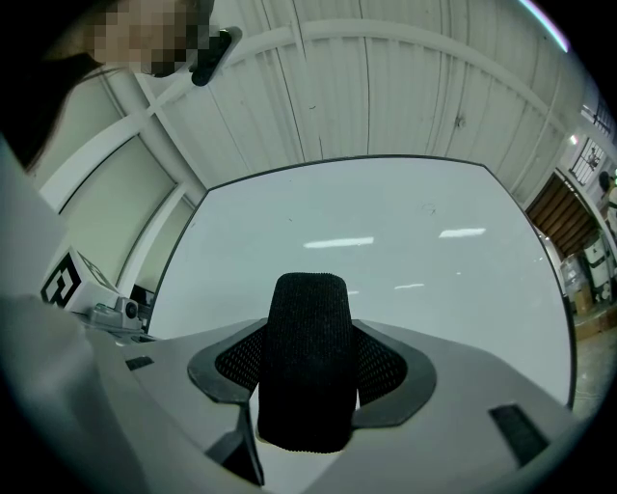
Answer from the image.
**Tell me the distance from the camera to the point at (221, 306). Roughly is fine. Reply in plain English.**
I'd estimate 253 mm.

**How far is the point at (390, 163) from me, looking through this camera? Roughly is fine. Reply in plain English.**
Roughly 388 mm.

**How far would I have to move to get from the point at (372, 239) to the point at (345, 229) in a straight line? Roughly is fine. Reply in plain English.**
58 mm

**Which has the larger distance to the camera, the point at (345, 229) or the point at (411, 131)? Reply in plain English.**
Probably the point at (411, 131).

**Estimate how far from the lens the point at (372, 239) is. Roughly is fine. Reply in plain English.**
I'd estimate 263 mm.

